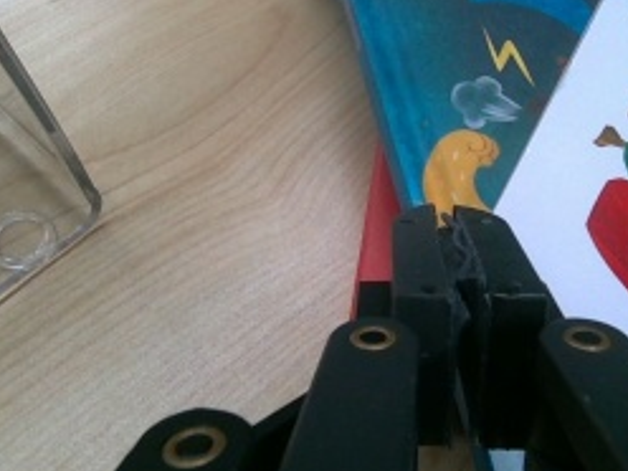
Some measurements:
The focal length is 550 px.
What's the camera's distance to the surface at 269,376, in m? 0.131 m from the camera.
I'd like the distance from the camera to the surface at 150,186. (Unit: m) About 0.151 m.
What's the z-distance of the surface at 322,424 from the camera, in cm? Depth: 5.8 cm.
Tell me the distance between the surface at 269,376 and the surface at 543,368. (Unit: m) approx 0.077 m
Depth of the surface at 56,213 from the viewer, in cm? Maybe 14.6 cm.
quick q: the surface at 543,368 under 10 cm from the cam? Yes
